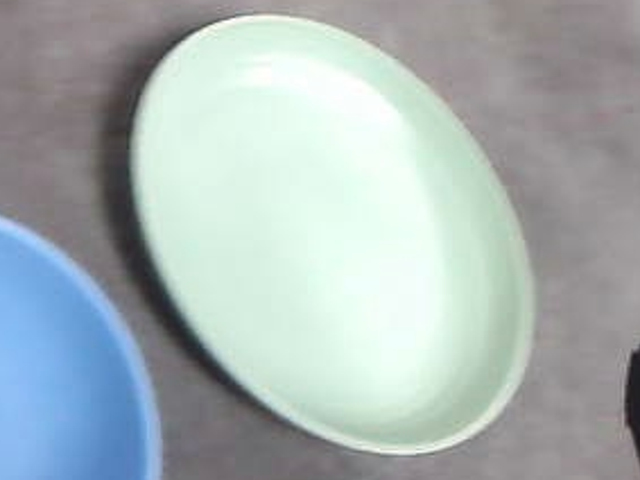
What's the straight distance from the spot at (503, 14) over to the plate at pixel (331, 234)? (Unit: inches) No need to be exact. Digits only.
9
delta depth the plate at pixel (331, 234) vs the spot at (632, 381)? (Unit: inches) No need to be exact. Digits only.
13
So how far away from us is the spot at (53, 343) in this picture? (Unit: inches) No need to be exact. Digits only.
13
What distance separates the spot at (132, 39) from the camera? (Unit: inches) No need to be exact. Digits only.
17
